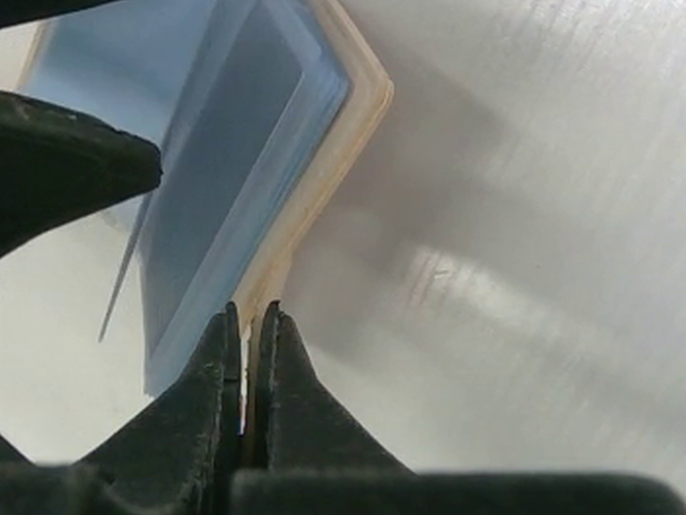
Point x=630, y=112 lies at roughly 18.0 cm from the camera.
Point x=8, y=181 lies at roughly 13.6 cm from the camera.
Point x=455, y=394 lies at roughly 21.2 cm from the camera.
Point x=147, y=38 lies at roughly 21.5 cm from the camera.
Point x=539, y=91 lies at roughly 18.7 cm from the camera.
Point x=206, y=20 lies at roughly 21.4 cm from the camera.
